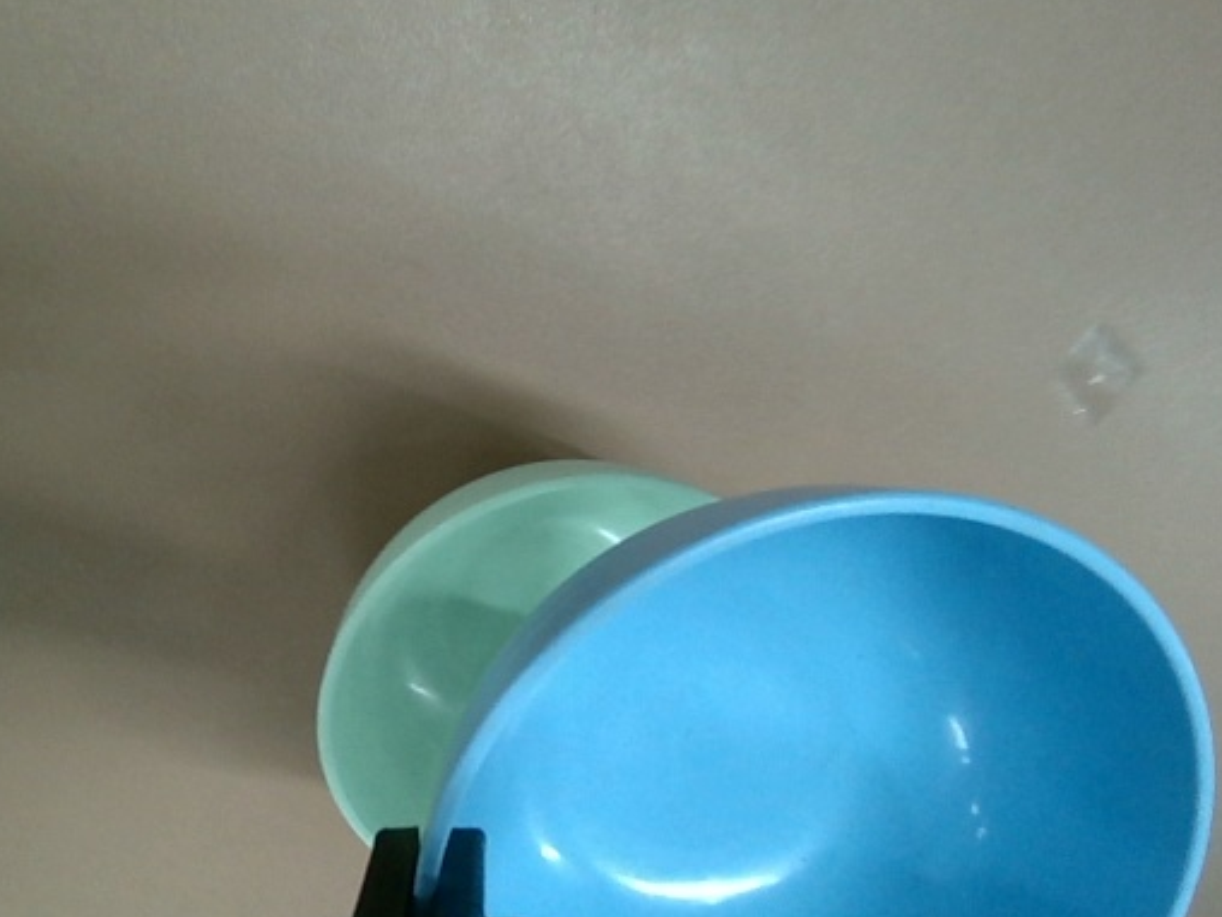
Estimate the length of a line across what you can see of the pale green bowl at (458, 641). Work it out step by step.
Physical size ~ 10.7 cm
Opposite edges: (326, 779), (598, 464)
Size in pixels = sqrt((598 - 326)**2 + (779 - 464)**2) = 416 px
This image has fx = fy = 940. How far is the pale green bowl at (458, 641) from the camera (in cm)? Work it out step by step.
Distance from the camera = focal length * physical size / size in pixels = 940 * 10.7 / 416 = 24.2 cm
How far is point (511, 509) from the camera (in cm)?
25.0
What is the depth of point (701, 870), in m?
0.19
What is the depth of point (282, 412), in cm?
25.3
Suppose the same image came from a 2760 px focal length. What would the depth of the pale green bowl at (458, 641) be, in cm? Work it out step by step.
Distance from the camera = focal length * physical size / size in pixels = 2760 * 10.7 / 416 = 71.0 cm
